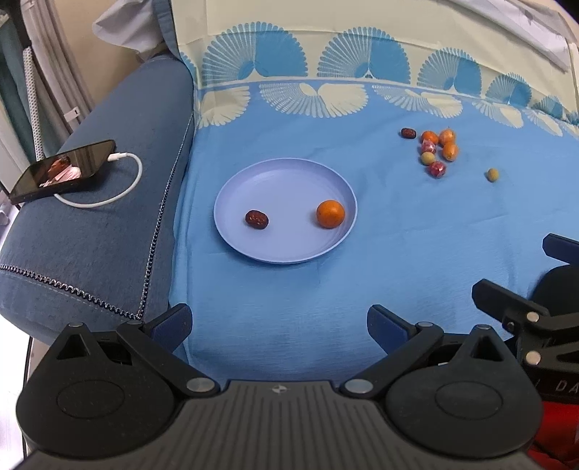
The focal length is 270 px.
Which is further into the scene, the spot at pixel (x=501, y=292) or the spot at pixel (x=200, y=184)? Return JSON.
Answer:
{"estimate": "spot at pixel (x=200, y=184)"}
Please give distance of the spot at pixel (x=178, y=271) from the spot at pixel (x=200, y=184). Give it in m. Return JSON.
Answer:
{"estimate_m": 0.167}
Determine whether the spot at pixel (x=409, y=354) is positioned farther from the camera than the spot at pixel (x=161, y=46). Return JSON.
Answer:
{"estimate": false}
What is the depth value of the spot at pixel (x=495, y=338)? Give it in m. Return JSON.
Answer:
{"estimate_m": 0.070}
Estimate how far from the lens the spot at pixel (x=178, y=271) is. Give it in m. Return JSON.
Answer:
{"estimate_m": 0.325}
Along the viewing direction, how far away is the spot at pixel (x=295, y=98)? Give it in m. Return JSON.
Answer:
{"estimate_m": 0.593}
